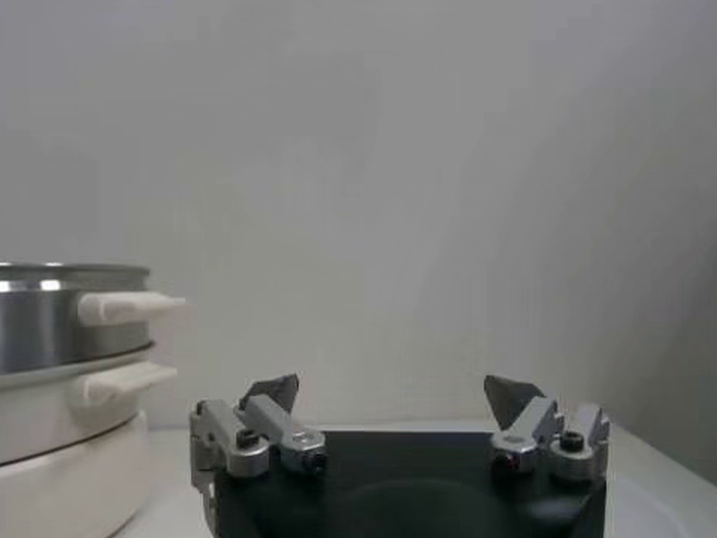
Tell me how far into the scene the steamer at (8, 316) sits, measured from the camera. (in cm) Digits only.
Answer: 32.0
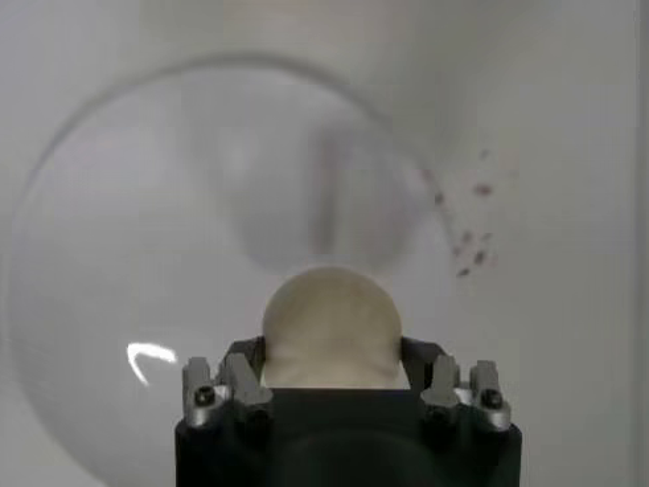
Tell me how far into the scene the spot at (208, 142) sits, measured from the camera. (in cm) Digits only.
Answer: 32.5
